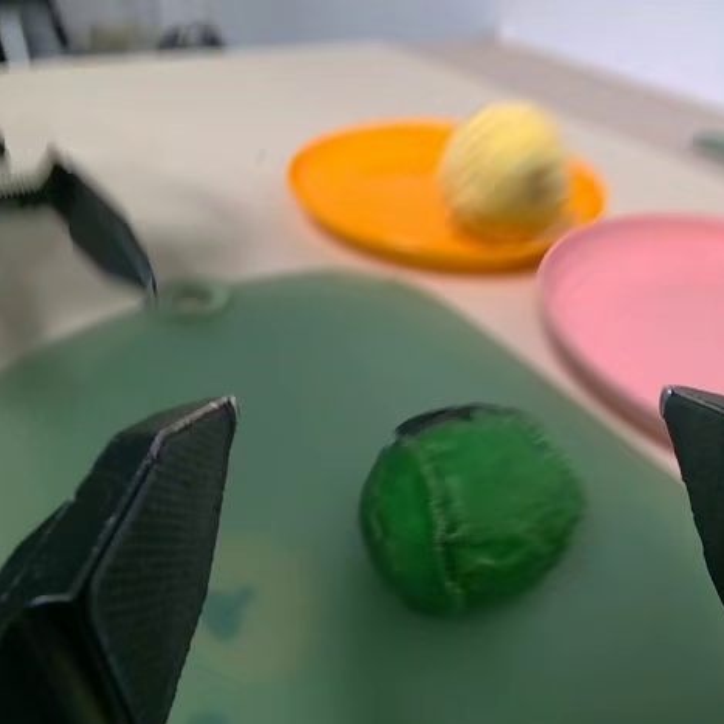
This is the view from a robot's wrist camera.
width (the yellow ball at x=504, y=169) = 69 millimeters
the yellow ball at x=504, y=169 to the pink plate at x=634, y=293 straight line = 92 millimeters
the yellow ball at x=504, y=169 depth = 315 millimeters
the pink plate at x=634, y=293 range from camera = 313 millimeters
